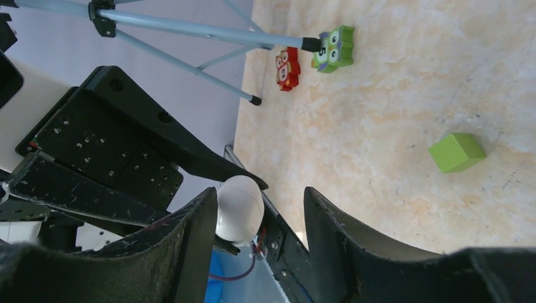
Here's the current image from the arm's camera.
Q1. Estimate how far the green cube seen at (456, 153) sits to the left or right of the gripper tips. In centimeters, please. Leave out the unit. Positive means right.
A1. +15.6

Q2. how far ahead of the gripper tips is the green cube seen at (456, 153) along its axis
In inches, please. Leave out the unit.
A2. 2.4

